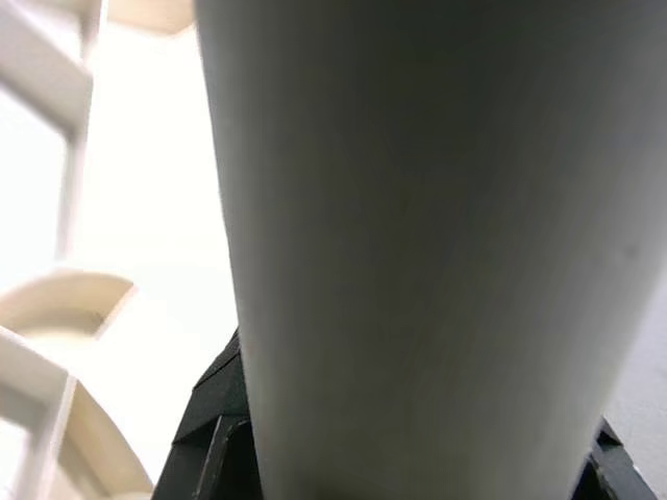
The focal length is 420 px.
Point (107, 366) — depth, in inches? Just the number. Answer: 7
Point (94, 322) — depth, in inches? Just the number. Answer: 7
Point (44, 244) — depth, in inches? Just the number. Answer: 7
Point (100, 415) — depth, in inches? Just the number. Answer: 6
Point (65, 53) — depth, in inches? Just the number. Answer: 9
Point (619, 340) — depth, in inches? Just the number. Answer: 2
